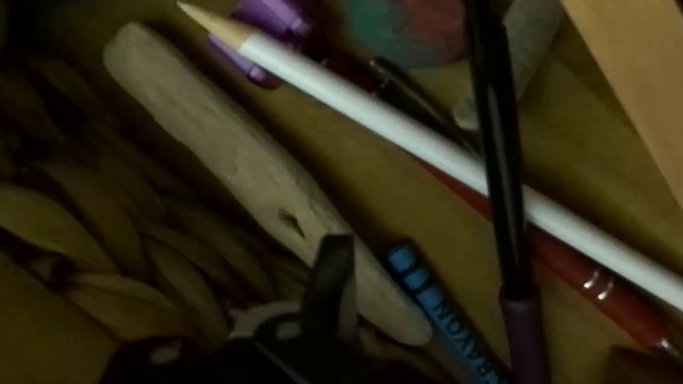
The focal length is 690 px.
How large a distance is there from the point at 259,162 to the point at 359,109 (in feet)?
0.11

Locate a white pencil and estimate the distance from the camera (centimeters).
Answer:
(401,132), 18.6 centimeters

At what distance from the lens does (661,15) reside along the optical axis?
5.76 inches

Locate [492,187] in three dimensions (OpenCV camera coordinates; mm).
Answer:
(39, -1, 176)

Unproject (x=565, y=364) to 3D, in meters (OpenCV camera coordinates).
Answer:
(0.069, 0.053, 0.210)

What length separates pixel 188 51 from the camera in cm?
20.2

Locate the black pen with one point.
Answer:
(502, 172)

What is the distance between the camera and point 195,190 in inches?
8.51

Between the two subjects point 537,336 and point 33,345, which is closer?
point 33,345

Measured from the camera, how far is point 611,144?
0.18 meters

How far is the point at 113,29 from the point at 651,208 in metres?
0.16

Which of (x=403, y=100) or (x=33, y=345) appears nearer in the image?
(x=33, y=345)

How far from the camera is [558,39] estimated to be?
17.3cm

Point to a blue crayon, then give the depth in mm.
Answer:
(457,328), 207 mm

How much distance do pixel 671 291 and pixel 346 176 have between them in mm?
97

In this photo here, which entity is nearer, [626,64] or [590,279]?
[626,64]

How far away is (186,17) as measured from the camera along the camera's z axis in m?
0.20

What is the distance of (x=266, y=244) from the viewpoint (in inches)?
8.46

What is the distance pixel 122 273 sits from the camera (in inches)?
6.97

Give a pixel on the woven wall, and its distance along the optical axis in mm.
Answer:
(31, 200), 171 mm

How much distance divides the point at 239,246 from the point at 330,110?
4.7 cm
